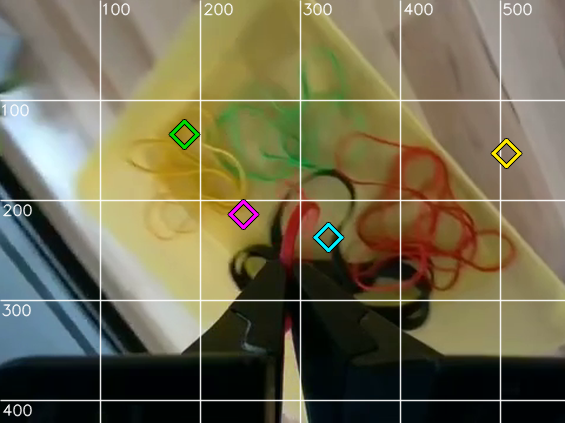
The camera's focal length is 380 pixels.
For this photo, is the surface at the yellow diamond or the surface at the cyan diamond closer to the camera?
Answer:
the surface at the yellow diamond
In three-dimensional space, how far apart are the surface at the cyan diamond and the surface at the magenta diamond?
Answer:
around 6.7 cm
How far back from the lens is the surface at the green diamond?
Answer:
around 27.2 cm
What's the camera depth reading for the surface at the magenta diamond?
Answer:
around 29.0 cm
